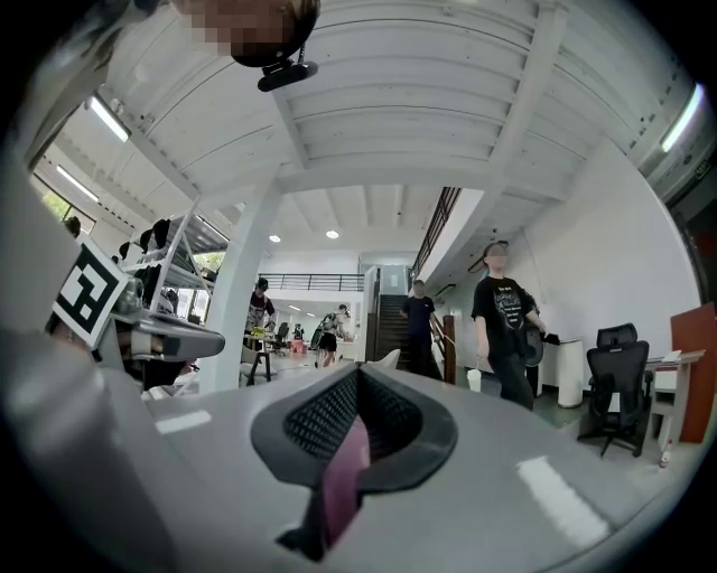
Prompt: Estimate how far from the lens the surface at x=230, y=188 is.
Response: The surface at x=230, y=188 sits about 1.665 m away.

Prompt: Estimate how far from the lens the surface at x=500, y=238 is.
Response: The surface at x=500, y=238 sits about 2.483 m away.

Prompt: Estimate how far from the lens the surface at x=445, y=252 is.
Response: The surface at x=445, y=252 sits about 2.783 m away.

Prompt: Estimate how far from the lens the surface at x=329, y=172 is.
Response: The surface at x=329, y=172 sits about 1.502 m away.

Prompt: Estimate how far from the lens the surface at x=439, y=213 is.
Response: The surface at x=439, y=213 sits about 3.297 m away.

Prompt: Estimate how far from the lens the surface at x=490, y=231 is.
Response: The surface at x=490, y=231 sits about 2.363 m away.

